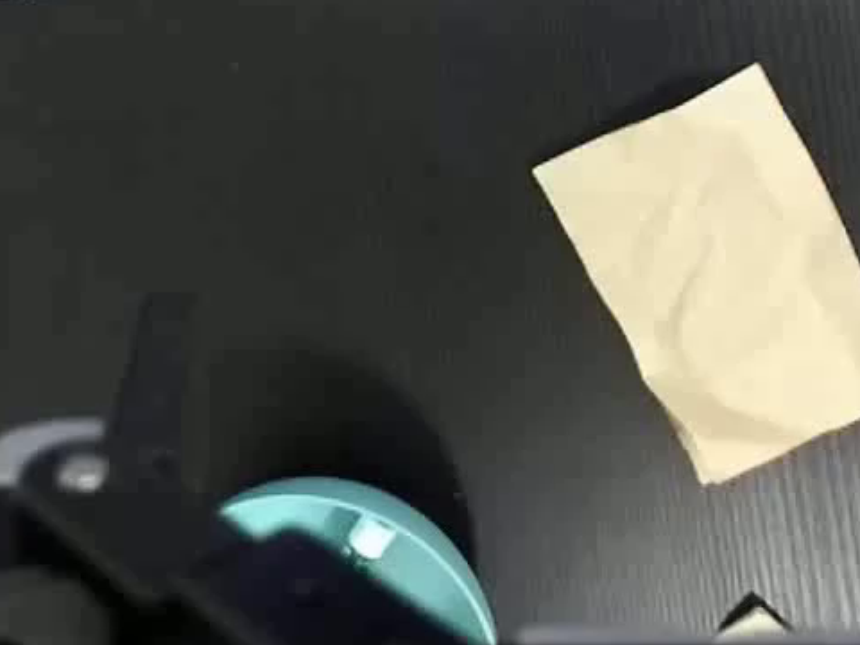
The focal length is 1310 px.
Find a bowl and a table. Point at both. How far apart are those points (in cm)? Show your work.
Bowl: at (438, 574), depth: about 63.0 cm
Table: at (11, 171), depth: about 64.3 cm
Gap across the image: about 28.4 cm
Depth gap = 64.3 - 63.0 = 1.3 cm
Distance = sqrt(gap across the image^2 + depth gap^2) = sqrt(28.4^2 + 1.3^2) = 28.4 cm
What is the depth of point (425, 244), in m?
0.616
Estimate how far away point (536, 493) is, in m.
0.633
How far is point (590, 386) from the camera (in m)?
0.616
